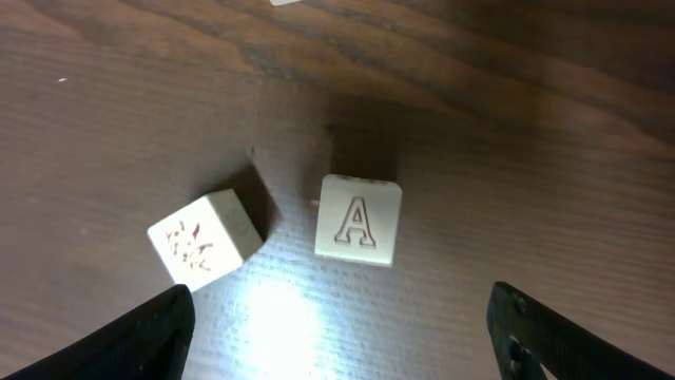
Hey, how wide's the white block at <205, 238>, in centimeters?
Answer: 3.8 centimetres
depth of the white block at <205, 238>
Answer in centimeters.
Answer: 13.3 centimetres
